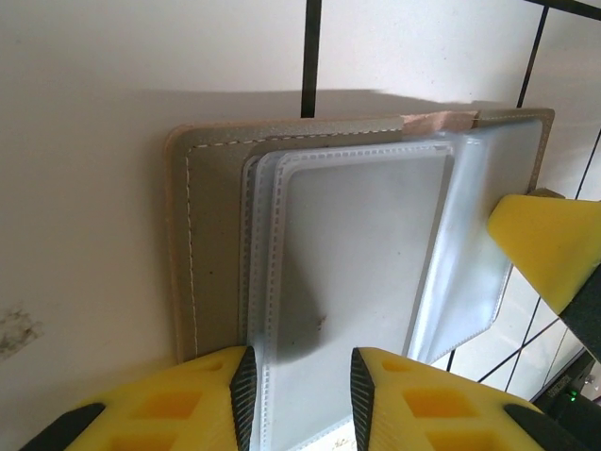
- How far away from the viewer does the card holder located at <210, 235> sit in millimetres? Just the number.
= 73
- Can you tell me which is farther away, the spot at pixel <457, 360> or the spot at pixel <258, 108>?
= spot at pixel <457, 360>
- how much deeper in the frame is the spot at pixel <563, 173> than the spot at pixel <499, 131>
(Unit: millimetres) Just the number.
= 68
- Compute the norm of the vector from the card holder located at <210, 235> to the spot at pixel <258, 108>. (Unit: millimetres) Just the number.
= 28
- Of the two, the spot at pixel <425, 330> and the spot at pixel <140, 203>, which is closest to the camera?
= spot at pixel <140, 203>
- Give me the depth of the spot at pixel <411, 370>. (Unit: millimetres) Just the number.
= 76
